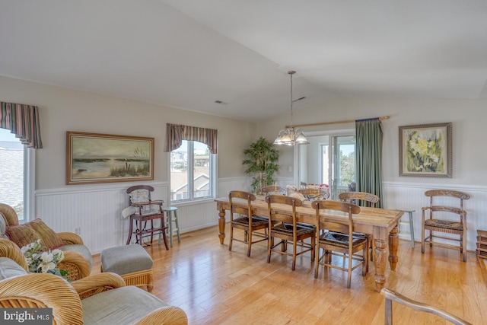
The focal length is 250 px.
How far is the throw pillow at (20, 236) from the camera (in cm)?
251.2
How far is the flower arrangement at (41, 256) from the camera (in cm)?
168.7
